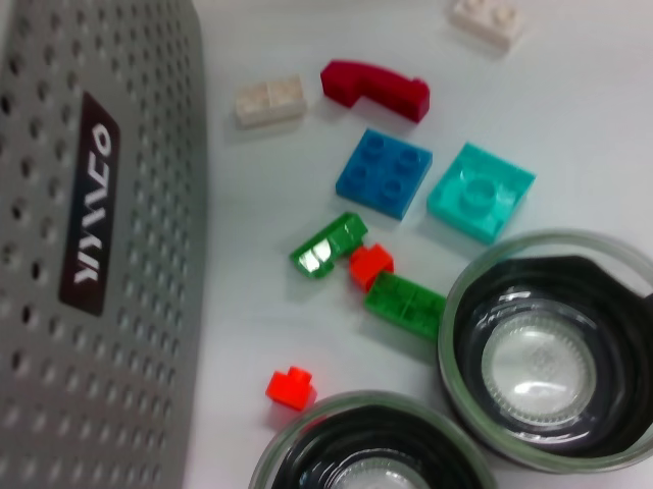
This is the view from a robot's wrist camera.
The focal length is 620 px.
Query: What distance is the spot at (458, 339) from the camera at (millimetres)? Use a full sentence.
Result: The camera sees the spot at (458, 339) at a depth of 219 millimetres.
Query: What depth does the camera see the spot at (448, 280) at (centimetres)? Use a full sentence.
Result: The spot at (448, 280) is at a depth of 24.7 centimetres.
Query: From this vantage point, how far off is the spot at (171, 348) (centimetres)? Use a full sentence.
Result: From the viewpoint of this photo, the spot at (171, 348) is 21.1 centimetres away.
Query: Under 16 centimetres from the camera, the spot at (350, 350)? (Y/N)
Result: N.
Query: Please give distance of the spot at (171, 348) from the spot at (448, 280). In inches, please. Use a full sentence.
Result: The spot at (171, 348) and the spot at (448, 280) are 4.3 inches apart.
